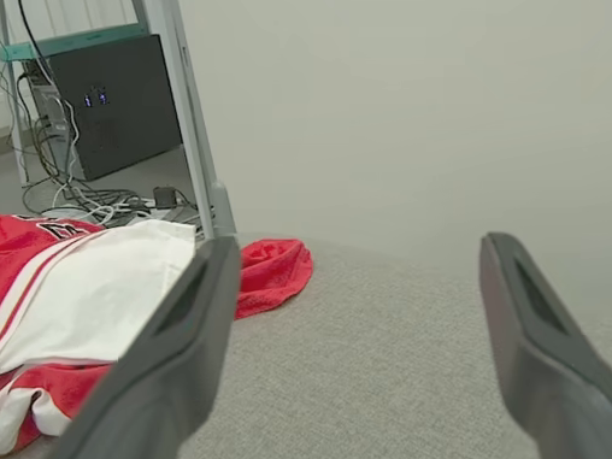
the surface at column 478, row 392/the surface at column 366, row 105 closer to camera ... surface at column 478, row 392
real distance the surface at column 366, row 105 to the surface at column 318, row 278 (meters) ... 0.449
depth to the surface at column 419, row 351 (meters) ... 0.376
